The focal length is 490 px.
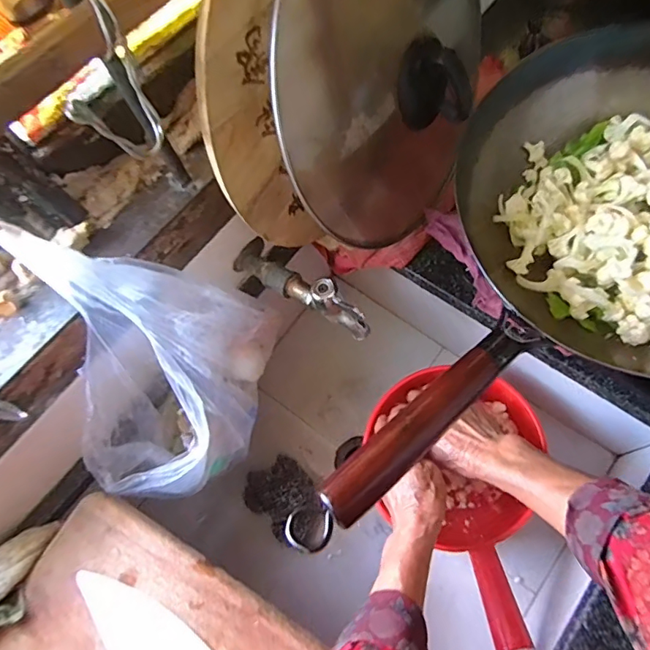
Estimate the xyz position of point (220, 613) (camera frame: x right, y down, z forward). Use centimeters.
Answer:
(-8.6, 24.3, 42.3)

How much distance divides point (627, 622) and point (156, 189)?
512mm

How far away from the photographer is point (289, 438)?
0.690 m

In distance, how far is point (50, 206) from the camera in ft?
1.438

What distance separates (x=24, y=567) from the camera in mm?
470

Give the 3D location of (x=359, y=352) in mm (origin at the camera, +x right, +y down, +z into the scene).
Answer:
(53, 41, 714)

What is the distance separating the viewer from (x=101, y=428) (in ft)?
1.577

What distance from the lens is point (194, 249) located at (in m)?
0.500

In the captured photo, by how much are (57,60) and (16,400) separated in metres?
0.270

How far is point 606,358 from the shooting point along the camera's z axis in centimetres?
40.3

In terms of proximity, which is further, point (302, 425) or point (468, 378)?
point (302, 425)

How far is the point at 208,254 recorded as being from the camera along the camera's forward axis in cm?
74.4

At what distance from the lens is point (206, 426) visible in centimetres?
46.4

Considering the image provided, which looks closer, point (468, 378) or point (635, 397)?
point (468, 378)

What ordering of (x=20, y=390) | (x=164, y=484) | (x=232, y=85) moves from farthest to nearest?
1. (x=164, y=484)
2. (x=20, y=390)
3. (x=232, y=85)

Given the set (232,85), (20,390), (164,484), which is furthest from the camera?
(164,484)

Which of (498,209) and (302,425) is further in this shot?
(302,425)

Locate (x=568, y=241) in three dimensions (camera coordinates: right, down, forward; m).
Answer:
(0.228, -0.077, 0.440)

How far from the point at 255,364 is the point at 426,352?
0.255m

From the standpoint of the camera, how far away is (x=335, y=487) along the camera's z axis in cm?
29.7

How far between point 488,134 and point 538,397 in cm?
33.7

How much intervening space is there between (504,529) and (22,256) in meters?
0.534

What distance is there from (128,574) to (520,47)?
2.503 feet
